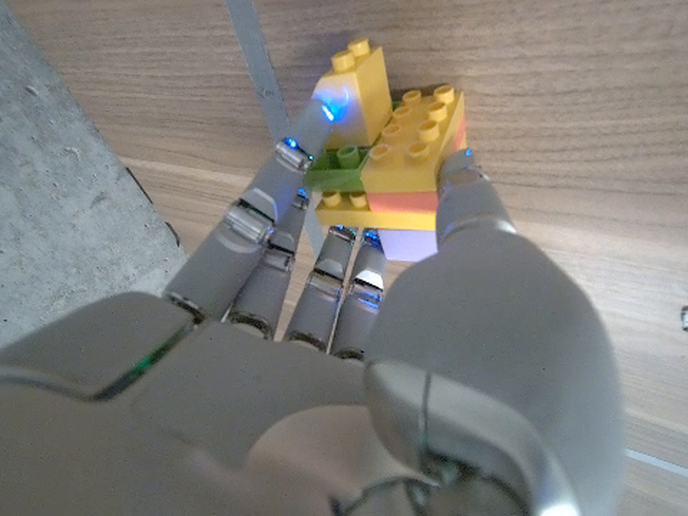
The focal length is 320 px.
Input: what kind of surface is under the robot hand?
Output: a wood-grain surface
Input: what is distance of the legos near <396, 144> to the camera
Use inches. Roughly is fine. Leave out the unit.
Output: 5
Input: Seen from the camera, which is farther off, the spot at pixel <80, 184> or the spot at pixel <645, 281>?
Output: spot at pixel <80, 184>
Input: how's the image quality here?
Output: it's a bit soft and grainy, but the main things are still easy to make out.
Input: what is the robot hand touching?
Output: a stack of colorful toy building bricks
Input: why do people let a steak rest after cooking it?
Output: resting helps the meat hold on to more of its juices when you cut it.
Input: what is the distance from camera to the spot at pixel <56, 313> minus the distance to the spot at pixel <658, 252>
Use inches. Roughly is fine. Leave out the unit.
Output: 6
